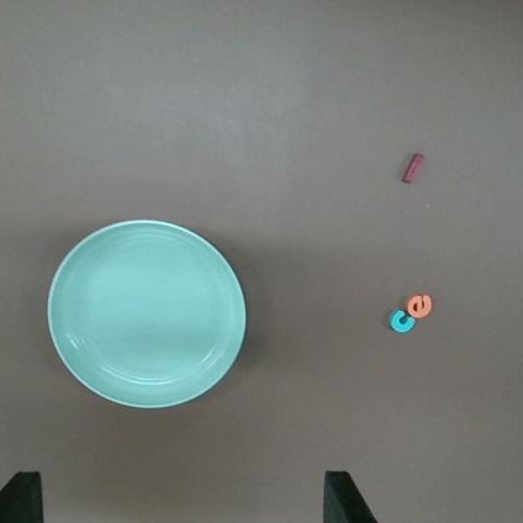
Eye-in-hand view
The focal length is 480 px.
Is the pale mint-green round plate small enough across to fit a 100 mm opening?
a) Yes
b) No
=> b
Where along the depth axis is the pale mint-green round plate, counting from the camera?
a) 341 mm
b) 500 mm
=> b
